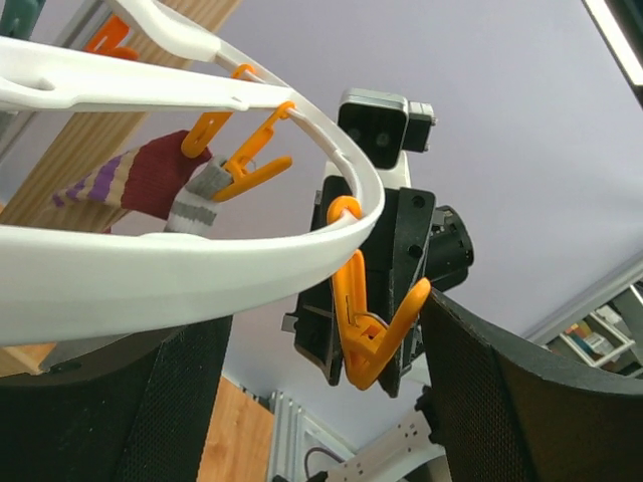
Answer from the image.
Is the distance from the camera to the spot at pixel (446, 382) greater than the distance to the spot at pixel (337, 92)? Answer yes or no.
No.
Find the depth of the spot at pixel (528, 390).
69 millimeters.
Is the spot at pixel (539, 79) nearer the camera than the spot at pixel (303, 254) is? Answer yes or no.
No.
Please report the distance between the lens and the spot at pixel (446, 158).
717 millimeters.
